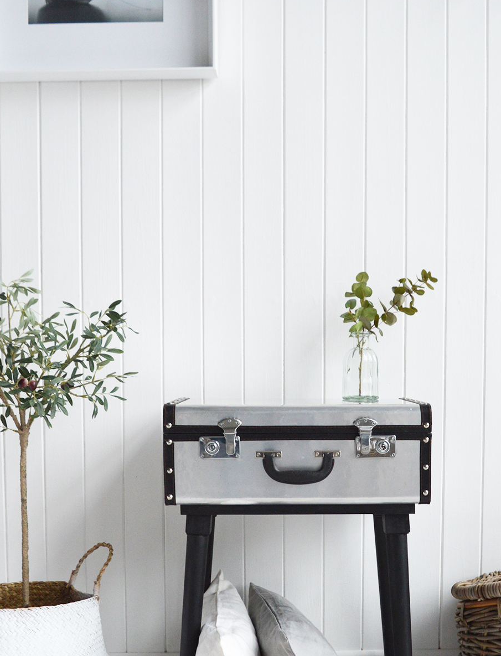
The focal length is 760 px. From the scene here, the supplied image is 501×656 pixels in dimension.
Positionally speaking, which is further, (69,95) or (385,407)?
(69,95)

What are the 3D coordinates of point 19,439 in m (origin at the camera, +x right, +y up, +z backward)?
(-0.59, -0.29, -1.97)

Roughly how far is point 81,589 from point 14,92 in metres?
1.31

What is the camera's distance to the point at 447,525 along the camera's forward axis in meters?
1.95

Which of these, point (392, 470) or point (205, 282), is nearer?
point (392, 470)

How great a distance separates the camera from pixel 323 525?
6.39 feet

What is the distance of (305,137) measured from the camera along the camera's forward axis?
201 cm

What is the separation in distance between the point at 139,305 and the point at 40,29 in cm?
74

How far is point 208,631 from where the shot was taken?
150 centimetres

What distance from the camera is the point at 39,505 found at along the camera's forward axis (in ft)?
6.51

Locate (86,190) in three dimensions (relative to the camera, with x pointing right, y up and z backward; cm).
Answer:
(-42, 35, -203)

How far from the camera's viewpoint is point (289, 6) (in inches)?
79.4

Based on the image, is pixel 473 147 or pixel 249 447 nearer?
pixel 249 447

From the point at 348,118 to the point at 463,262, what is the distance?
1.57 ft

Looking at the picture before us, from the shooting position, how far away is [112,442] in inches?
78.1

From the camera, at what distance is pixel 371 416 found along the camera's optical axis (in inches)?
60.9

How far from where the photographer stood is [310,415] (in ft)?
5.09

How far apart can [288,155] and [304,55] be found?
26 cm

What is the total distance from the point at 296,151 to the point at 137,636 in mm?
1339

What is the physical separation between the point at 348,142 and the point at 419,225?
0.28 m

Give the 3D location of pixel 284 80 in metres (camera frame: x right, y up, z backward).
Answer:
(0.09, 0.64, -2.01)
